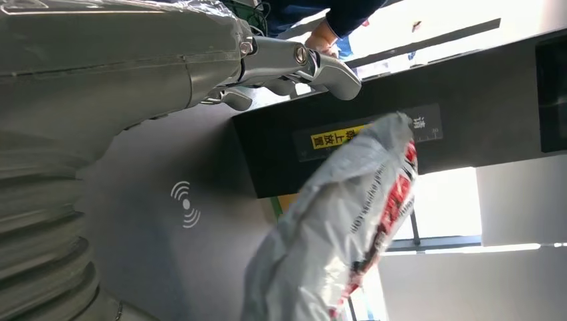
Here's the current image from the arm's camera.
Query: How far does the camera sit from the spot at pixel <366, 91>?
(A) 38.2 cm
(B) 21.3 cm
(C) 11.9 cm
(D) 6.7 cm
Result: (A) 38.2 cm
